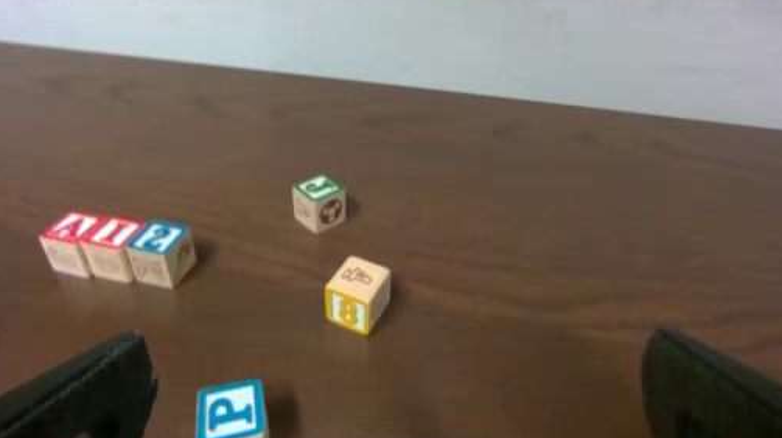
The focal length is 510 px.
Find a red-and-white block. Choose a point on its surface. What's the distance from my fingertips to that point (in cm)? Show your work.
Where the fingertips would meet: pixel (387, 369), depth ≈ 9.5 cm
Red-and-white block: pixel (62, 238), depth ≈ 32.6 cm
Forward = object depth - fingertip depth = 32.6 - 9.5 = 23.1 cm
Right of the fingertips ≈ -21.2 cm
Down from the fingertips ≈ 0.1 cm
Distance = √(forward² + right² + down²) = √(23.1² + (-21.2)² + 0.1²) = 31.4 cm
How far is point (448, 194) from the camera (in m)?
0.434
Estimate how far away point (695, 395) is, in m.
0.077
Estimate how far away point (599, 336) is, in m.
0.314
